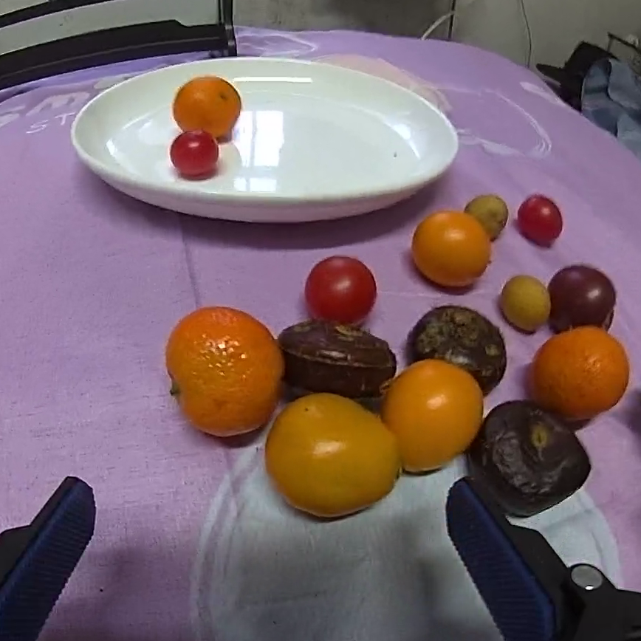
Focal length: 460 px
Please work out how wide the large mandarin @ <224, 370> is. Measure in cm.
3.7 cm.
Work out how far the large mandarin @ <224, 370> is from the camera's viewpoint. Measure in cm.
13.7 cm.
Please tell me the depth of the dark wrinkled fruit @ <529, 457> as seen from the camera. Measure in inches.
5.3 in.
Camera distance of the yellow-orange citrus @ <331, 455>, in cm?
12.7 cm.
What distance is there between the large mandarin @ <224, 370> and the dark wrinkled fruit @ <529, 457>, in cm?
10.7 cm.
